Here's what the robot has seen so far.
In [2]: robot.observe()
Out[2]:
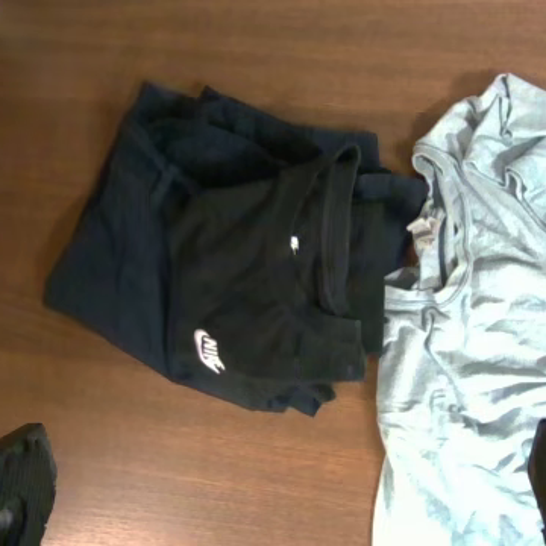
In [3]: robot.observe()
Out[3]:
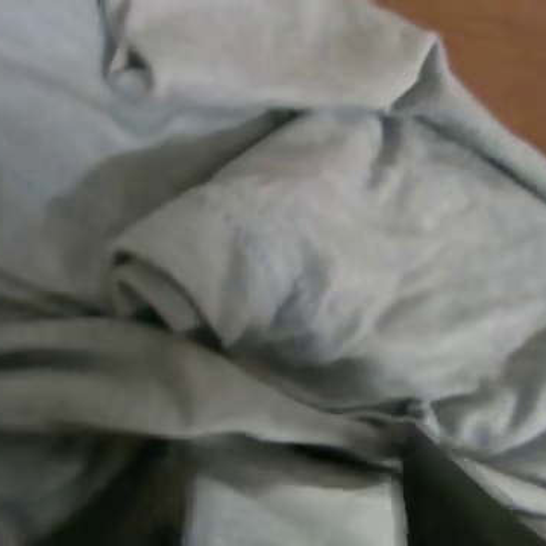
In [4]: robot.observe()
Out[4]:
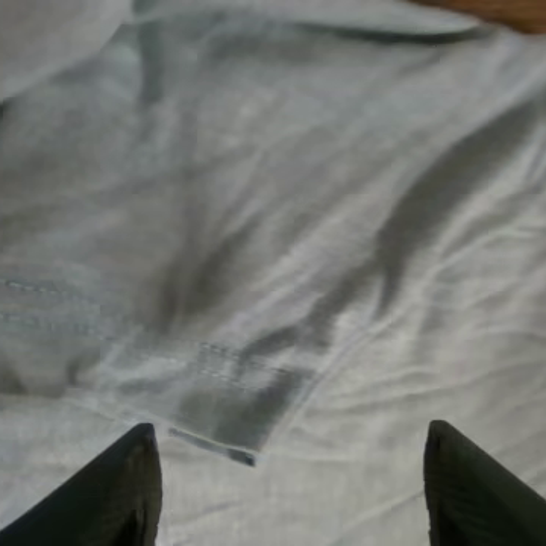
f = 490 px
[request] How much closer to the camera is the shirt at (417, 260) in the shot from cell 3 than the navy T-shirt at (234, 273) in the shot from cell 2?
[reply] 10.6 inches
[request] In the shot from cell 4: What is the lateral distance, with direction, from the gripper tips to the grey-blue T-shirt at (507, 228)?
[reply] right by 2.5 inches
